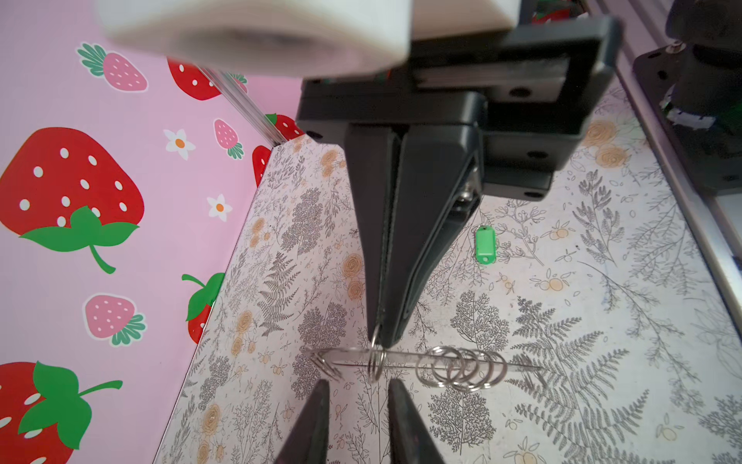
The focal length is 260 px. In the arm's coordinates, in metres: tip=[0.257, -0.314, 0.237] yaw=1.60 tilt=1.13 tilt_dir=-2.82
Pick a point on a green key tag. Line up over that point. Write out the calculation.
Green key tag: at (485, 232)
Going straight down, the gripper lands at: (477, 411)
Gap right in the image ≈ 0.054 m
Gap up in the image ≈ 0.178 m
Image right, in the arm's axes = (cos(yaw), sin(yaw)) = (cos(1.60), sin(1.60)) = (-0.029, 1.000)
Image up, in the arm's axes = (-sin(yaw), cos(yaw)) = (-1.000, -0.029)
Move = gap right × image right + gap up × image up = 0.054 × (-0.029, 1.000) + 0.178 × (-1.000, -0.029) = (-0.180, 0.049) m
Goal = tip + move = (0.257, -0.314) + (-0.180, 0.049) = (0.077, -0.265) m
Distance to move = √((-0.180)² + 0.049²) = 0.187 m
Lined up before the move (within 0.02 m)? 0.187 ≥ 0.02, so no
